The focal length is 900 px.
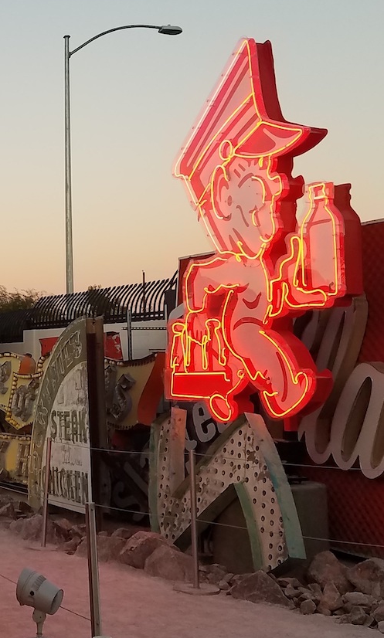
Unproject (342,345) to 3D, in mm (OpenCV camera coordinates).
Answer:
(1663, 294, 9899)

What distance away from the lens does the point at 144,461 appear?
12.8 meters

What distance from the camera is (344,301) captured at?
29.5 ft

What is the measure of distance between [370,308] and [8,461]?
761cm

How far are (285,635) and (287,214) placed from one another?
14.1 ft

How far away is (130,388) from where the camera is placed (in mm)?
12976

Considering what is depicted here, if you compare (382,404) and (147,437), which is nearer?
(382,404)

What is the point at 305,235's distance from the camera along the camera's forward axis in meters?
9.06

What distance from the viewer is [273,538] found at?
8907 mm

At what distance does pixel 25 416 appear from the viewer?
49.5ft

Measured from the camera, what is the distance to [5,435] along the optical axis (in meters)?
15.5

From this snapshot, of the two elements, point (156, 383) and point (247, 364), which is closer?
point (247, 364)

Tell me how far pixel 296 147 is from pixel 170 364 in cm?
338

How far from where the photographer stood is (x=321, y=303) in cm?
885

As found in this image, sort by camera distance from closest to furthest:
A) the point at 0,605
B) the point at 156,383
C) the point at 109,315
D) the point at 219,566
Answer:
the point at 0,605, the point at 219,566, the point at 156,383, the point at 109,315

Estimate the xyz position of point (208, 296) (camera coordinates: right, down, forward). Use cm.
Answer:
(19, -26, 1073)

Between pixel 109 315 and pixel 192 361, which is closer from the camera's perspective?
pixel 192 361

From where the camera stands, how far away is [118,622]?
24.7 feet

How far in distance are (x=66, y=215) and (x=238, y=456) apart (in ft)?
39.3

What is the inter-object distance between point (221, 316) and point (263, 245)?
1188 mm

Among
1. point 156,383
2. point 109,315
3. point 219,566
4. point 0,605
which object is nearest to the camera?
point 0,605

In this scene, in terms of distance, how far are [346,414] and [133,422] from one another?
4070mm

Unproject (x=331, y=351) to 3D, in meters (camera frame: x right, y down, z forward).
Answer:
(1.57, 0.37, 10.07)
